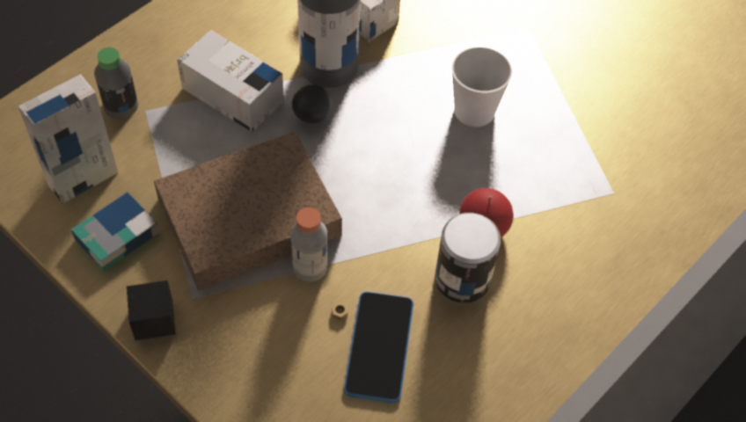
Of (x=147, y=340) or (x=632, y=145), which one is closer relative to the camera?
(x=147, y=340)

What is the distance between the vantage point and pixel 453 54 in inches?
64.46

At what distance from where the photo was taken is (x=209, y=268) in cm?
136.5

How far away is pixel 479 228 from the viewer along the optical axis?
1.334 m

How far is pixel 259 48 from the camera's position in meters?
1.632

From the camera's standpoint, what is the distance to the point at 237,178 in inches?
56.80

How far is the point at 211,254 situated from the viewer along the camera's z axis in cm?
137.5

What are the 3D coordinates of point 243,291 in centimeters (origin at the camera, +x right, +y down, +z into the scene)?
(-16.9, 10.5, 139.9)

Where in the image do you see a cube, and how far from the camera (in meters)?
(150, 310), 1.321 meters

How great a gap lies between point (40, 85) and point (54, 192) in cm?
20.1

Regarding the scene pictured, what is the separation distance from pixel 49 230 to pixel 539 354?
66.9 cm

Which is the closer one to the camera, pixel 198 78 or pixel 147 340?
pixel 147 340

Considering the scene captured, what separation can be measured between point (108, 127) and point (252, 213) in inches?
11.10

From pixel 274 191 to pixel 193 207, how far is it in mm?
110

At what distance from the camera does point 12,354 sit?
220.6 cm

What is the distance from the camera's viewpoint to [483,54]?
5.029 ft

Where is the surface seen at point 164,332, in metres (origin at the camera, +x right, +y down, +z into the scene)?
(-0.262, 0.154, 1.351)

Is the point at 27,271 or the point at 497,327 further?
the point at 27,271
